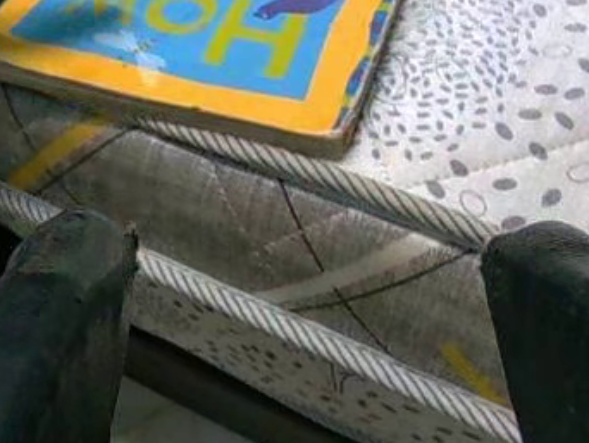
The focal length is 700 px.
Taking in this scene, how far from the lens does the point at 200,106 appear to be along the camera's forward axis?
0.263 meters

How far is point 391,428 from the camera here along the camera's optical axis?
0.311m

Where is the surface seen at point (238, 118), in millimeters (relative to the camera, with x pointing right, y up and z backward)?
(-21, 38, -259)

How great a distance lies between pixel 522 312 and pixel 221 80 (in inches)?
7.89

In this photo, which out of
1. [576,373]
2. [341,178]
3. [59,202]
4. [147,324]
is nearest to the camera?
[576,373]

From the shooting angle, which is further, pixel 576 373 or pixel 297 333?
pixel 297 333

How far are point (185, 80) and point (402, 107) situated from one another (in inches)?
3.29

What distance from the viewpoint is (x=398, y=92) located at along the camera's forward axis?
0.271 metres

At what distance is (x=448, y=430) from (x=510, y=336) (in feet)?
0.638

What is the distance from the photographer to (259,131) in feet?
0.852

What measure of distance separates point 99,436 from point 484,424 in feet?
0.675

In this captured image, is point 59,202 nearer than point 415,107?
No

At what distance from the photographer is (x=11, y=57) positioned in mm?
283

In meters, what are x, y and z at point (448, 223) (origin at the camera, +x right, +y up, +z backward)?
(0.050, -0.001, -0.236)

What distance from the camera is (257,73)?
273 millimetres

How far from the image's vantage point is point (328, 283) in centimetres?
26.3

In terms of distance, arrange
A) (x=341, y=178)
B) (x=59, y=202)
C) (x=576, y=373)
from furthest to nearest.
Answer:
(x=59, y=202), (x=341, y=178), (x=576, y=373)

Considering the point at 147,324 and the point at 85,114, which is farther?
the point at 147,324

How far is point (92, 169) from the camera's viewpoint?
0.294 metres

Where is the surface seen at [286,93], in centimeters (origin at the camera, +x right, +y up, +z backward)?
(-0.3, 4.8, -26.6)

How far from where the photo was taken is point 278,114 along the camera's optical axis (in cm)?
26.0

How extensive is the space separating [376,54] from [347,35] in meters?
0.015
